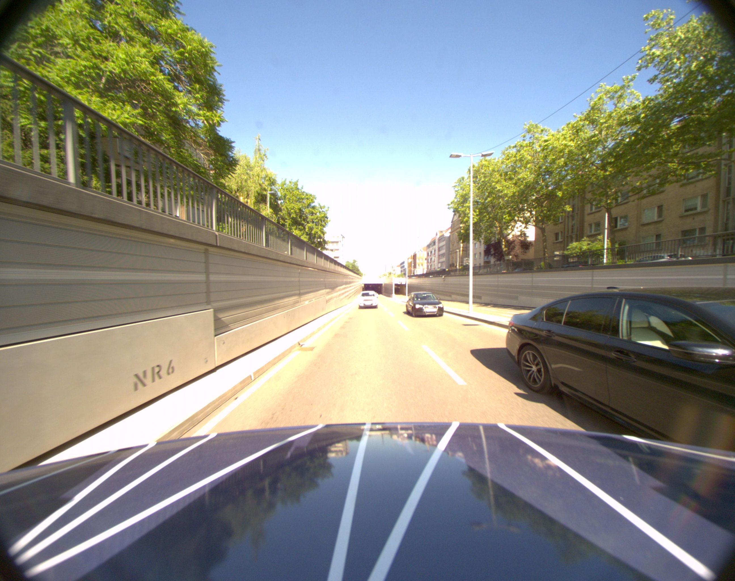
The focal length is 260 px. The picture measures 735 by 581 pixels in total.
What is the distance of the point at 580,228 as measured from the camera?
3411 cm

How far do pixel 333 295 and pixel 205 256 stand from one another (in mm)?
15440

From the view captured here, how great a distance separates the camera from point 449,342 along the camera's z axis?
796 centimetres

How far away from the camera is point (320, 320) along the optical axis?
45.0 ft

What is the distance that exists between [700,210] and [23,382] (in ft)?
123

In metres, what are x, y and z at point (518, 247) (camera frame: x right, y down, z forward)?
(26.37, -8.13, 45.51)

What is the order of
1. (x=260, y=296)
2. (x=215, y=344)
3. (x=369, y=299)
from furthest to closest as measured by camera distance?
(x=369, y=299) > (x=260, y=296) > (x=215, y=344)

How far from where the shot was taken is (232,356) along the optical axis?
204 inches

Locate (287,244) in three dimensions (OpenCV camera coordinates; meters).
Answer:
(-3.01, -1.81, 9.50)

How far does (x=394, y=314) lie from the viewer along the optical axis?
17.8 m

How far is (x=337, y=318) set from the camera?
16.3 metres

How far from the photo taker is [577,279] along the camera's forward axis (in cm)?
1744

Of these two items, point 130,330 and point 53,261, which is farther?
point 130,330

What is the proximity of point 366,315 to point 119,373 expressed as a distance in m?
15.1

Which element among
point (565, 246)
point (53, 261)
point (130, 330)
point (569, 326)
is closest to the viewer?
point (53, 261)

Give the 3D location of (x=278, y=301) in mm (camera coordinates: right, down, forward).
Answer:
(-2793, 253, 7956)

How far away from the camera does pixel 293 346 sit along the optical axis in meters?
7.45

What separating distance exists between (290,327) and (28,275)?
273 inches

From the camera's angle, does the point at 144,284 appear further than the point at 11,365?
Yes

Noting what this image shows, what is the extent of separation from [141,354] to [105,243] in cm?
133

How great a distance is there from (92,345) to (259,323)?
4078 mm

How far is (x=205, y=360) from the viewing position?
432 cm

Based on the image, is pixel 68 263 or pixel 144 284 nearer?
pixel 68 263
